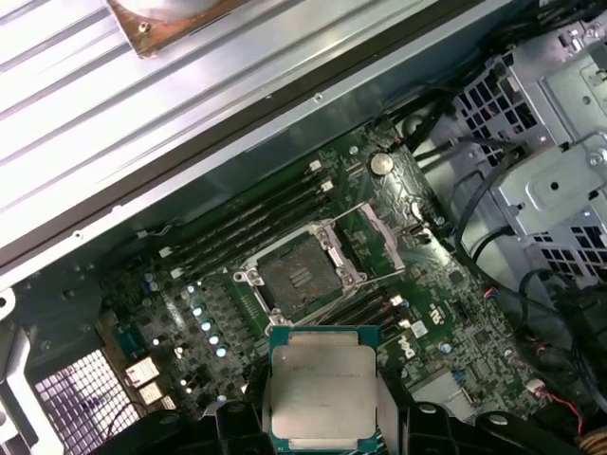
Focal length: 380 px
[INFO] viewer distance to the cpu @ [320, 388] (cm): 15.2
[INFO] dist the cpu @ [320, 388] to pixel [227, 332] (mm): 197
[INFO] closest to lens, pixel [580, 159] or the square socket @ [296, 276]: pixel [580, 159]
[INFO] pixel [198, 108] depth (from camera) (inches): 14.1
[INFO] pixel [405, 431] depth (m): 0.106
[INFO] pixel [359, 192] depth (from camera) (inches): 13.4
